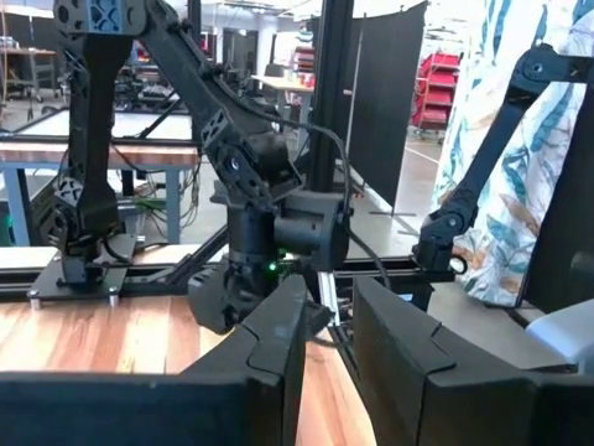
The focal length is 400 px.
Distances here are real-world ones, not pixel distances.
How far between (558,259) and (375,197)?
187.9cm

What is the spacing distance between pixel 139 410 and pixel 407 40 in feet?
11.674

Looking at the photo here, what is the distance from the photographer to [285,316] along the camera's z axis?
7.8 centimetres

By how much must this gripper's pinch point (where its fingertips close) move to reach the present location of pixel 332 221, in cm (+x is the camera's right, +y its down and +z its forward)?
(2.3, -2.2, 27.0)

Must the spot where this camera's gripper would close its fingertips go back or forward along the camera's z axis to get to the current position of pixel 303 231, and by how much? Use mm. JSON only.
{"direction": "forward", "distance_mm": 279}

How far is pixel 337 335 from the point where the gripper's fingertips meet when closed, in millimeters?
493

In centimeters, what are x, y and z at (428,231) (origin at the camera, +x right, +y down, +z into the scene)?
(24.1, 1.5, 73.3)

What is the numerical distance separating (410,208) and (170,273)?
10.122ft

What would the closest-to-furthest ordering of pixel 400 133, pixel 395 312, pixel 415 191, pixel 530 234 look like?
pixel 395 312, pixel 530 234, pixel 400 133, pixel 415 191

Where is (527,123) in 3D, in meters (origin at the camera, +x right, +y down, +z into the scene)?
(1.148, -0.495, 1.984)

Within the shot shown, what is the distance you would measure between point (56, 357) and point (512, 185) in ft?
7.098

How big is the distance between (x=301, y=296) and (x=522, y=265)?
2.421 m

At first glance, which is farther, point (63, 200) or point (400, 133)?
point (400, 133)

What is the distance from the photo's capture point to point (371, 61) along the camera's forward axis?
12.497ft

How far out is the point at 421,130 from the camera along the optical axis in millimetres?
5514

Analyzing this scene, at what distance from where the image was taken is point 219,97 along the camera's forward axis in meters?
0.409

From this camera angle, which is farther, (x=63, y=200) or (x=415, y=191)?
(x=415, y=191)

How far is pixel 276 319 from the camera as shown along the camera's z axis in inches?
3.02

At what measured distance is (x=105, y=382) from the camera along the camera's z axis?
34 mm

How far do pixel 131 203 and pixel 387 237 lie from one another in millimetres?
1844

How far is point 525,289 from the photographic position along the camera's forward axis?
87.06 inches

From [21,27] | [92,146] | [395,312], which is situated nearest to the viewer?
[395,312]

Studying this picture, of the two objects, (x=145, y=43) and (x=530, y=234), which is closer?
(x=145, y=43)

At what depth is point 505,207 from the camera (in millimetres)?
2124

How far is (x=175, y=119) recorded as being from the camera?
2021mm

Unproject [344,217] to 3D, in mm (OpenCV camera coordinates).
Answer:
(46, -5, 391)

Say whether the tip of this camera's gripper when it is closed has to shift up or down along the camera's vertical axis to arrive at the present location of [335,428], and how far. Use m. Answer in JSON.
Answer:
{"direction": "down", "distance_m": 0.201}
